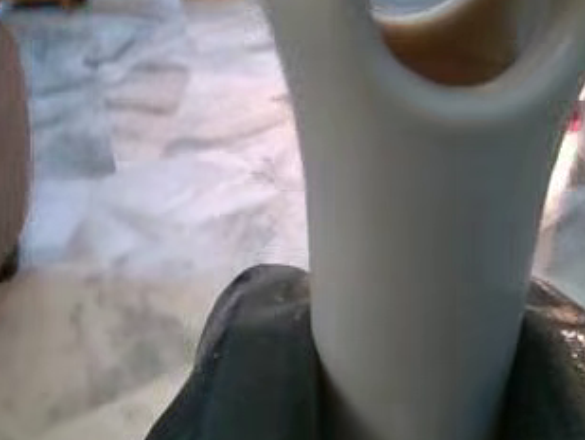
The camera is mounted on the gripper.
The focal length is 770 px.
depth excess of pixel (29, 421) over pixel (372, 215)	103.2 centimetres.
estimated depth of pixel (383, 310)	6.5 centimetres.
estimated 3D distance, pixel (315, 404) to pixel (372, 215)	1.9 centimetres.
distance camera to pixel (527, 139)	6.0 centimetres.
